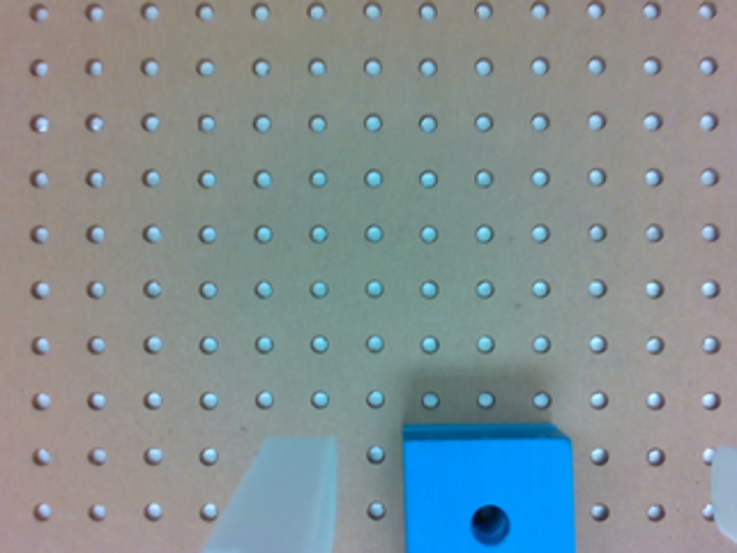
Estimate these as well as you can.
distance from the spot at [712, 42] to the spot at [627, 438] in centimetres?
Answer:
About 18.0 centimetres.
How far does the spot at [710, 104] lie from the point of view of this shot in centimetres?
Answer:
About 31.7 centimetres.
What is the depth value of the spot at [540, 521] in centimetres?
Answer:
About 28.6 centimetres.
